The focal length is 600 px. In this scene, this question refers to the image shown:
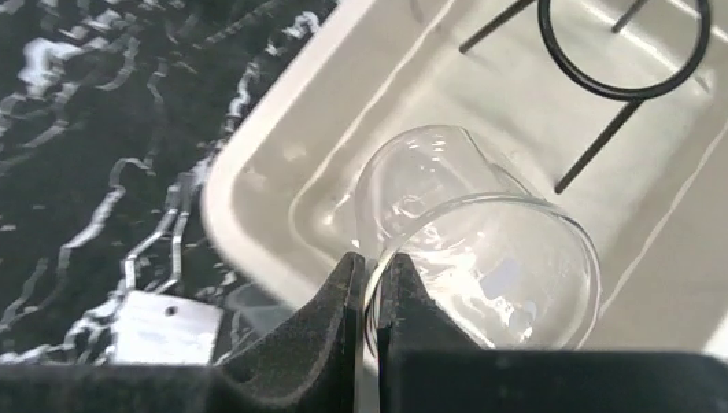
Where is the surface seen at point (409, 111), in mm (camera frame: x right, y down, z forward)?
(30, -62, 385)

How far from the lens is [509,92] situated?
386 millimetres

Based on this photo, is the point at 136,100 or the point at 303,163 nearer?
the point at 303,163

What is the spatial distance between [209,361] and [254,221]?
15.4 centimetres

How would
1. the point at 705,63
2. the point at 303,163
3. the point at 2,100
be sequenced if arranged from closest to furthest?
the point at 303,163, the point at 705,63, the point at 2,100

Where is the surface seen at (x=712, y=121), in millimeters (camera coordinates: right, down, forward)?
(223, -54, 362)

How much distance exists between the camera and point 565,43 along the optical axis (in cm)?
38.7

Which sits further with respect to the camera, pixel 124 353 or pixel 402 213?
pixel 124 353

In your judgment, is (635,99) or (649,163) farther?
(649,163)

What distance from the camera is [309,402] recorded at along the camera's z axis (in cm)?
5.8

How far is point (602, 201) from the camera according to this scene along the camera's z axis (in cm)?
37.6

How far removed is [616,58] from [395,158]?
25.6 centimetres

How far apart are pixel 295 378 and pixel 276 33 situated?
353 millimetres

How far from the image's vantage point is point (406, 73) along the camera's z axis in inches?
14.42

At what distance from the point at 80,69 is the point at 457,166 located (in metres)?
0.30

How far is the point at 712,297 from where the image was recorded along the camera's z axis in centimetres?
24.9

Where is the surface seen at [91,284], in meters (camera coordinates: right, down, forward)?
(-0.170, 0.049, 0.383)

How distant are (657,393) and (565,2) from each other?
40.4 centimetres

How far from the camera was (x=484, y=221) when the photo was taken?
0.670 feet

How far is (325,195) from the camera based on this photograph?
37.4 centimetres

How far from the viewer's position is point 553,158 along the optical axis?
0.38 m

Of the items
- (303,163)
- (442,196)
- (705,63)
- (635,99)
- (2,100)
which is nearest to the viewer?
(442,196)

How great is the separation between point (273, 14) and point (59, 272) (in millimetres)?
213
